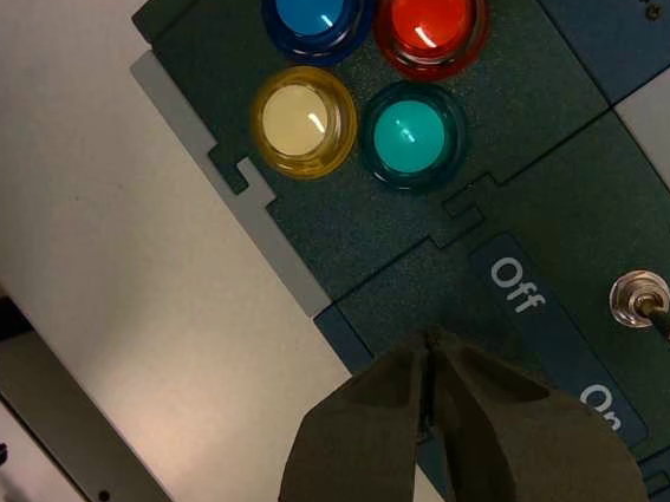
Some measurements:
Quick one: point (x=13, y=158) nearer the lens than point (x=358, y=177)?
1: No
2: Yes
1
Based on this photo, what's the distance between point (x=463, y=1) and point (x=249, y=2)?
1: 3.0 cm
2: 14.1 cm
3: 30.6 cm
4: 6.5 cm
4
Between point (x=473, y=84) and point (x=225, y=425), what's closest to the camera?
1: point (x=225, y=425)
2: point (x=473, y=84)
2
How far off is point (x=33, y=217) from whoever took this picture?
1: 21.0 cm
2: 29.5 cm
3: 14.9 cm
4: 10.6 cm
2
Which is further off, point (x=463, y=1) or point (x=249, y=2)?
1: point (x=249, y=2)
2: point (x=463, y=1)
1
